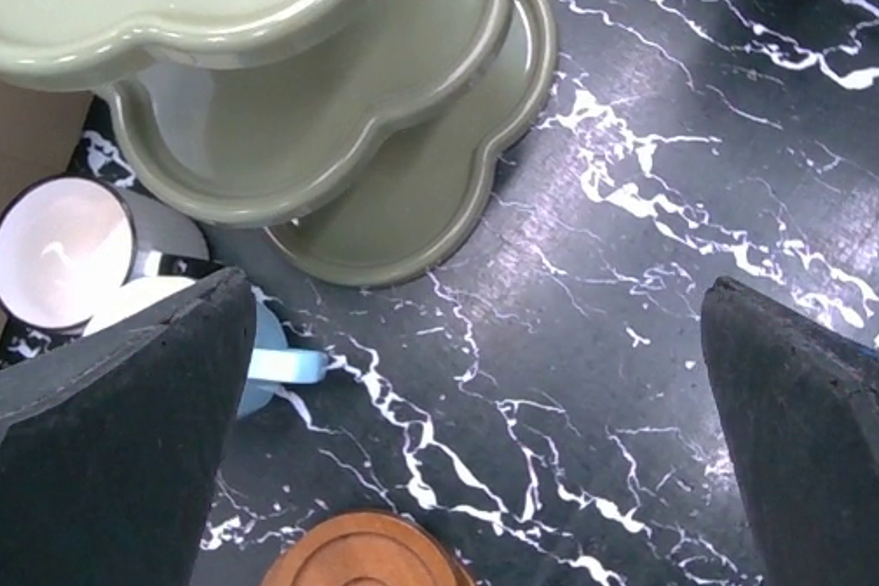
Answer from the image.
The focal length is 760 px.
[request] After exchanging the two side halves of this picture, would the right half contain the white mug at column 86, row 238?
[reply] yes
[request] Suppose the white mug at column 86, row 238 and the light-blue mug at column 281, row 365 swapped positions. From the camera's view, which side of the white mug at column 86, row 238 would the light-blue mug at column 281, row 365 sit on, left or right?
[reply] left
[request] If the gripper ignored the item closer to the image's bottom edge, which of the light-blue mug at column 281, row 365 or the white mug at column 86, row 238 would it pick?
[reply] the white mug
